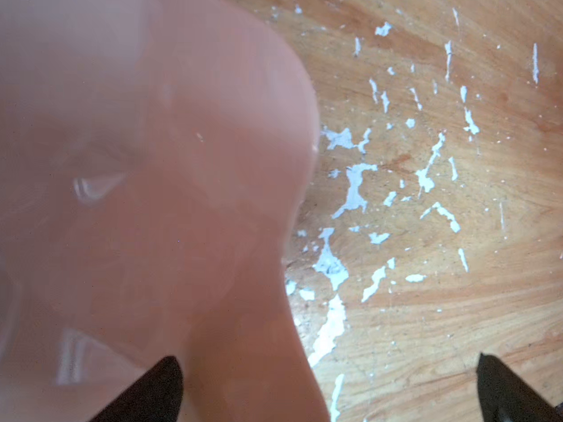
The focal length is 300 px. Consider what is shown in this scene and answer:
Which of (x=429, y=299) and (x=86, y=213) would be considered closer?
(x=86, y=213)

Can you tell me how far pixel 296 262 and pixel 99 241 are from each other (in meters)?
0.080

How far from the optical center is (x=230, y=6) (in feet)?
0.414

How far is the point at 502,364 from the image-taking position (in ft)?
0.258

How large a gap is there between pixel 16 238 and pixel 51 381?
0.047m

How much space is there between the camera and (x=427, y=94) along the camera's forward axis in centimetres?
16.9

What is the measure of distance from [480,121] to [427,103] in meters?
0.053

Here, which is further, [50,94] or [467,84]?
[467,84]

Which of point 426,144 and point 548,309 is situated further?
point 548,309

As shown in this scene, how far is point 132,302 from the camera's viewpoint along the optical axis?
124 millimetres

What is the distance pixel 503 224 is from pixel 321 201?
0.539 feet

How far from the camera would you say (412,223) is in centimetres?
17.6

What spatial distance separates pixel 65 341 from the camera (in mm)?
118

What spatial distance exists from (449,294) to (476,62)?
150 mm

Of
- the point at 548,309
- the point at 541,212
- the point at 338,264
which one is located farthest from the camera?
the point at 548,309

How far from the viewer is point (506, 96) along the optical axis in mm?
197

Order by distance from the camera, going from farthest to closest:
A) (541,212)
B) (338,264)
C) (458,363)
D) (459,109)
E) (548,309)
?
(548,309), (541,212), (458,363), (459,109), (338,264)

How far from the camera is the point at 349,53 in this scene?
148 millimetres

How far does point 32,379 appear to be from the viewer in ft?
0.381

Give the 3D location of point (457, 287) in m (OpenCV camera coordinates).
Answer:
(0.126, 0.051, 0.198)

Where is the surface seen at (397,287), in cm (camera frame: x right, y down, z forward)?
(7.3, 4.4, 17.8)

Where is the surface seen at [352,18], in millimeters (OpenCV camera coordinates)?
(37, -92, 147)

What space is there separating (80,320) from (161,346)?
0.029 m
